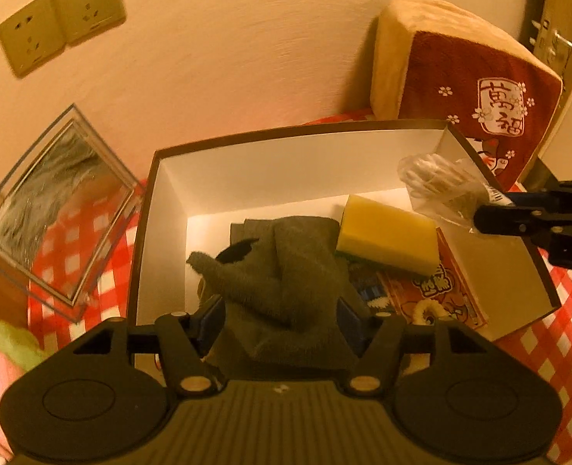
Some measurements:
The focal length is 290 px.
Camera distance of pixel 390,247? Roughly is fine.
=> 28 centimeters
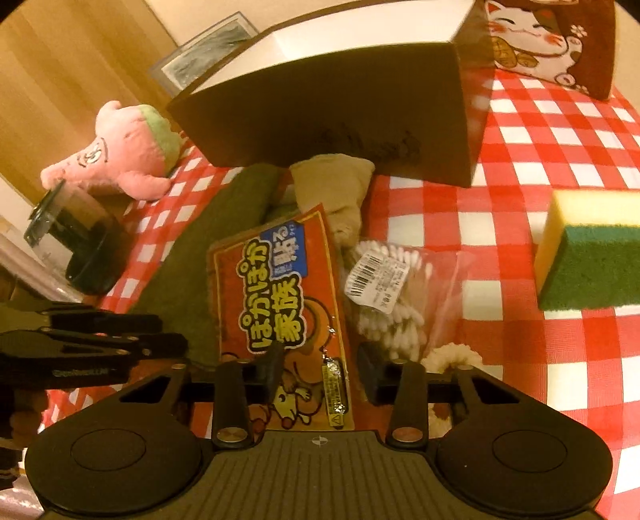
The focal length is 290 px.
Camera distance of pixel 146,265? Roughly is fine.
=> 34 centimeters
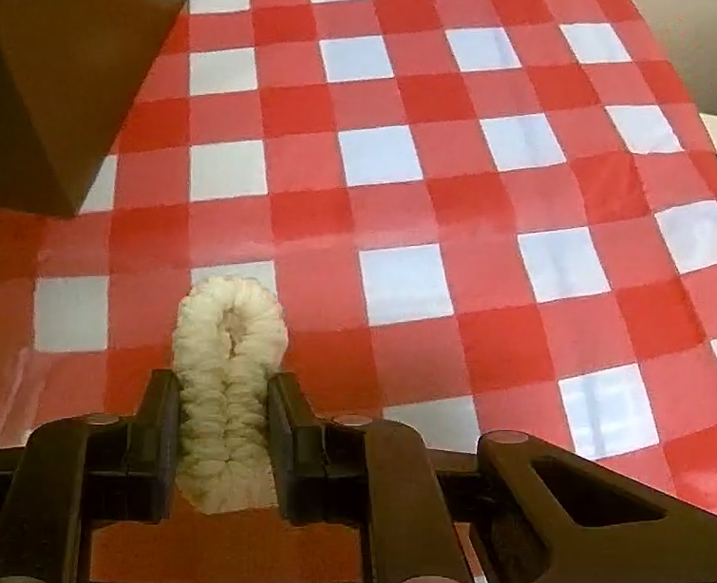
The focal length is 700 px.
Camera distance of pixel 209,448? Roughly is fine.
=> 13 centimeters
